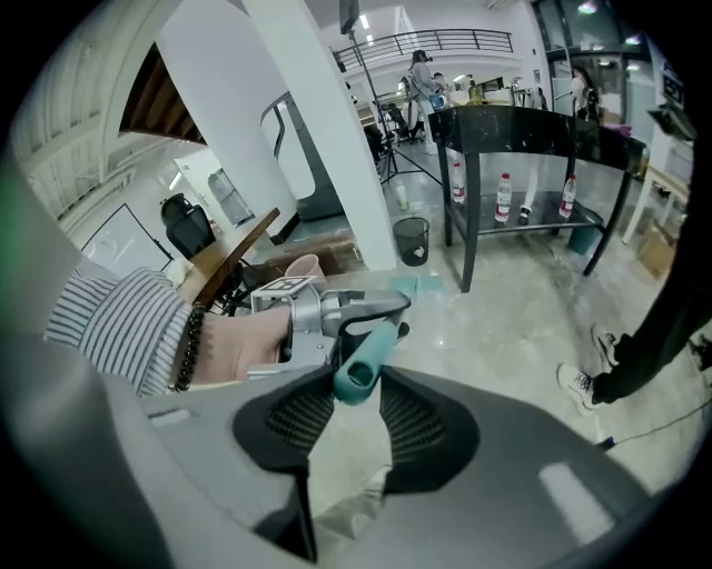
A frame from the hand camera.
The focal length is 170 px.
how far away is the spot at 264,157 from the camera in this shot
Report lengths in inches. ~43.4 inches.
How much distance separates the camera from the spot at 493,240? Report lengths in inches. ~40.5 inches.
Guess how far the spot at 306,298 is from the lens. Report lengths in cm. ~17.0 centimetres.
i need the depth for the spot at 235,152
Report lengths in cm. ~92.8 centimetres.
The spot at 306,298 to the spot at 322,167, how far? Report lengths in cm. ~129.4 centimetres.
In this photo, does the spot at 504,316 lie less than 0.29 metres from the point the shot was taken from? No.
